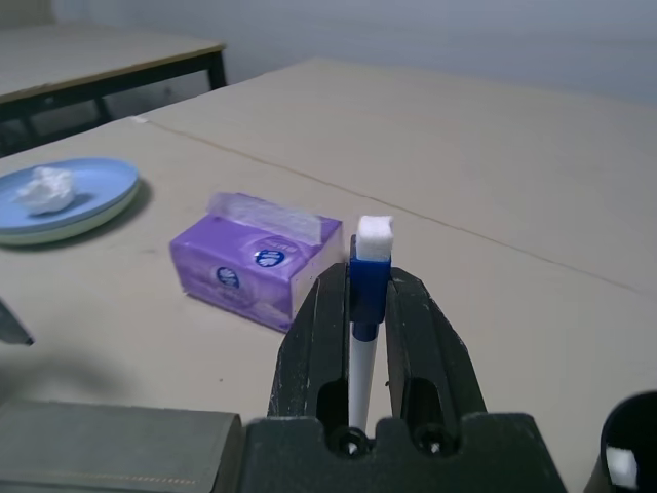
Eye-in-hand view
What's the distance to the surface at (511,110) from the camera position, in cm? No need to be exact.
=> Approx. 79 cm
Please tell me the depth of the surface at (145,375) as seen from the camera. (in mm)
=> Approx. 311 mm
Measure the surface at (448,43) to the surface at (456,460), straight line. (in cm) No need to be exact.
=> Approx. 125 cm
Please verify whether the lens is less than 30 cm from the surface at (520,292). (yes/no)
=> No
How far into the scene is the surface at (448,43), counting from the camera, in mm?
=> Approx. 1103 mm
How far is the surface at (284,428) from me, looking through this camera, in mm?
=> Approx. 63 mm
